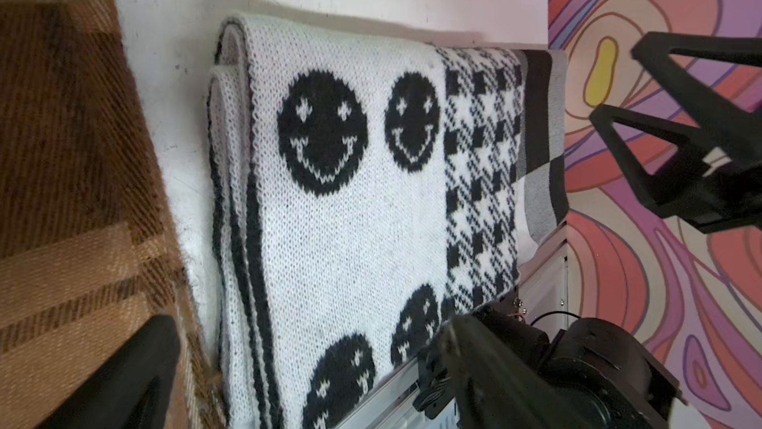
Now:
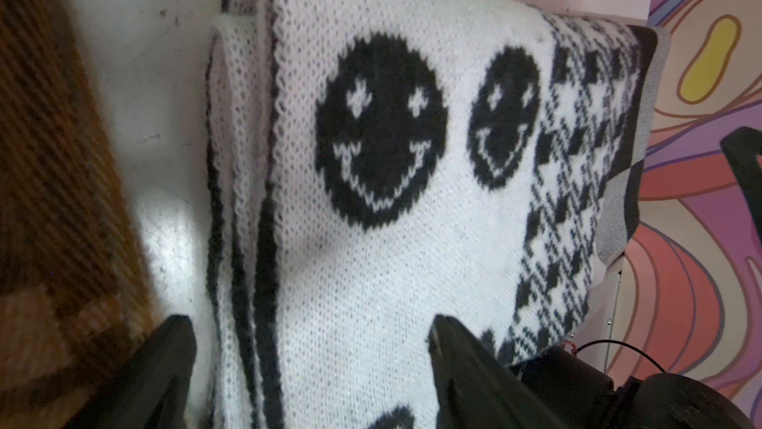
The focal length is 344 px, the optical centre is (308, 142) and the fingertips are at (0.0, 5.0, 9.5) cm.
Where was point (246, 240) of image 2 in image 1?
[239, 204]
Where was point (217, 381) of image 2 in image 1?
[223, 311]
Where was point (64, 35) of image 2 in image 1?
[132, 83]
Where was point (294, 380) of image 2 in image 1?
[277, 299]
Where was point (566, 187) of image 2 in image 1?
[477, 172]
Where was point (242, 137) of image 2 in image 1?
[233, 137]
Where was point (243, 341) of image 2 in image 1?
[240, 277]
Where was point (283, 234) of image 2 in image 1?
[262, 196]
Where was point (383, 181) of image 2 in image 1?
[325, 163]
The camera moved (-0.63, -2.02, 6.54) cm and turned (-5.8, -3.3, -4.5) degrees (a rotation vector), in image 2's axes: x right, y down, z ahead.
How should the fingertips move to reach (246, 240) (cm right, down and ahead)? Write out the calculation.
In image 1: (239, 204)
Lens distortion: small
Without the rotation = (239, 204) rotated by (5.8, 3.3, 4.5) degrees = (257, 163)
Parallax in y = 163 - 240 = -77 px
Pixels from centre = 163 - 142 = 21 px
Depth = (focal length * move down - pixels from centre * move ahead) / parallax = (344 * (-2.02) - 21 * 6.54) / (-77) = (-694.88 - 137.34) / (-77) = -832.22 / (-77) = 10.8 cm
Right of the camera ≈ -2.0 cm
Down from the camera ≈ 2.9 cm
Offset = (right, down, depth) - fingertips = (-2.0, 2.9, 10.8) - (0.0, 5.0, 9.5) = (-2.0, -2.1, 1.3) cm
Between the fingers? no
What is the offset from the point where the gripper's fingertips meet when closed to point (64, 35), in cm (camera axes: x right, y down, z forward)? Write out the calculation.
In image 1: (132, 83)
Lens distortion: small
Without the rotation = (132, 83) rotated by (5.8, 3.3, 4.5) degrees = (159, 36)
Parallax in x = 159 - 64 = 95 px
Pixels from centre = 159 - 308 = -149 px
Depth = (focal length * move right - pixels from centre * move ahead) / parallax = (344 * (-0.63) - (-149) * 6.54) / 95 = (-216.72 - (-974.46)) / 95 = 757.74 / 95 = 8.0 cm
Right of the camera ≈ -5.7 cm
Down from the camera ≈ -2.3 cm
Offset = (right, down, depth) - fingertips = (-5.7, -2.3, 8.0) - (0.0, 5.0, 9.5) = (-5.7, -7.3, -1.5) cm
Between the fingers? no
